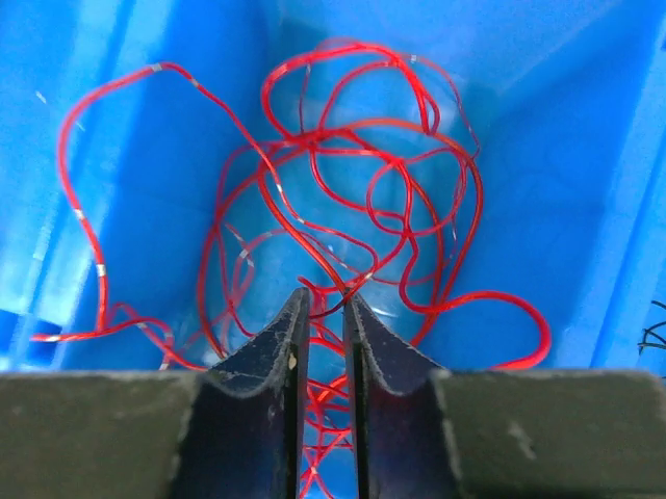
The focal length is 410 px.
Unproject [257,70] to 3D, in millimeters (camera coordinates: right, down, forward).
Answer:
(-36, -88, 198)

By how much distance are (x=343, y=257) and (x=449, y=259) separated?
0.184 ft

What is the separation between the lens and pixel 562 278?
0.406 ft

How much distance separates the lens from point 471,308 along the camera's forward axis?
0.582 feet

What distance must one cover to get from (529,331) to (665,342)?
0.159 metres

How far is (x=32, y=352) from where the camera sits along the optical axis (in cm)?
10.6

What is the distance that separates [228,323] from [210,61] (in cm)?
12.9

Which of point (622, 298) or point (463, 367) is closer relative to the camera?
point (622, 298)

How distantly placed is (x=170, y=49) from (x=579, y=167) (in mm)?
131

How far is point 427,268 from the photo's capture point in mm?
220

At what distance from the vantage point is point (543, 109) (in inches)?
6.58

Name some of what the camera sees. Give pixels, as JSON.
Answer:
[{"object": "red cables", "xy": [364, 135]}]

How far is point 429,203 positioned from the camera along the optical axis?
0.218 m

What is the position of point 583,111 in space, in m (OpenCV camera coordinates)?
(0.087, -0.048, 0.139)

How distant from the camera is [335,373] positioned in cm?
21.8

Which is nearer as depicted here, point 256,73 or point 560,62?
point 560,62

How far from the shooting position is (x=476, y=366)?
15.9 cm

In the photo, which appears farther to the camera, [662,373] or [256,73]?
[662,373]
